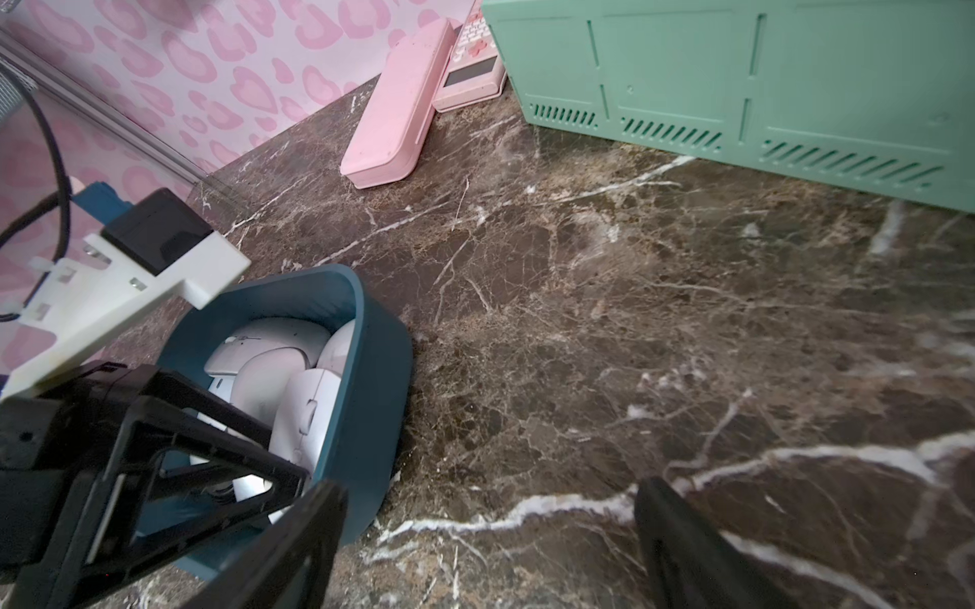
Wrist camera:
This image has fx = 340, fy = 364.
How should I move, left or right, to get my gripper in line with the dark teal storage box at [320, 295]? left
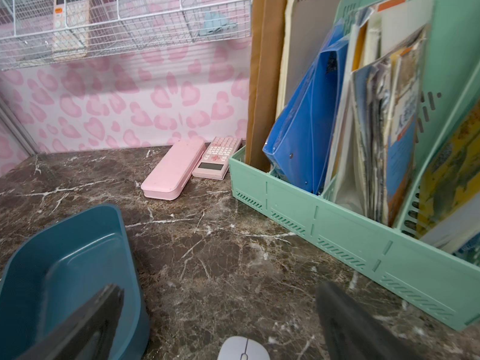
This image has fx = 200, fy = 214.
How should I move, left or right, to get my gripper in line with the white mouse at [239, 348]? right
